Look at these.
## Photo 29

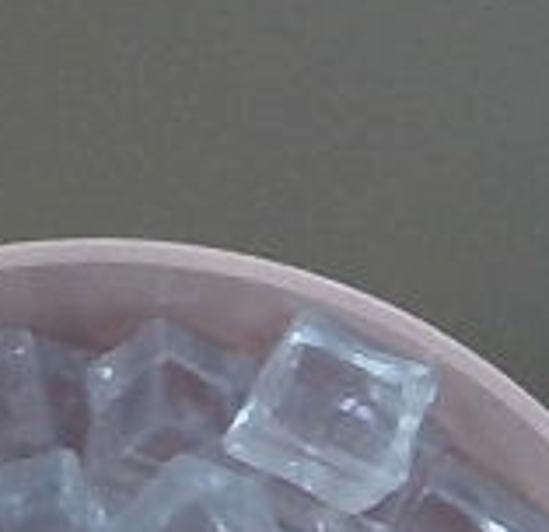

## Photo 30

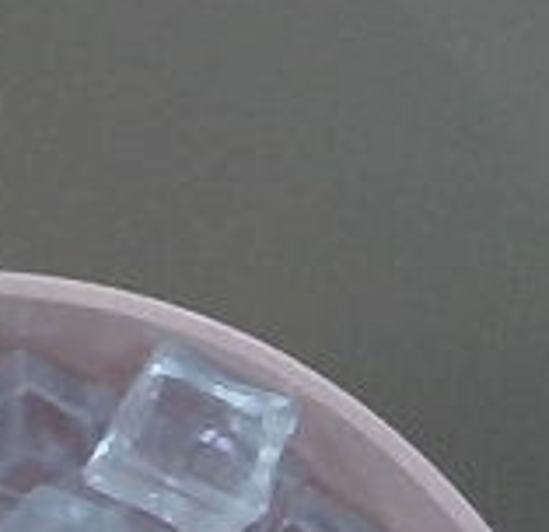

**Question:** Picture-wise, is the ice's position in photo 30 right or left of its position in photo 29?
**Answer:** Left

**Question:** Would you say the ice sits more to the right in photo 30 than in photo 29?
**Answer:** No

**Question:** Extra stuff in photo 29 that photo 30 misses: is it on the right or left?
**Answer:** Left

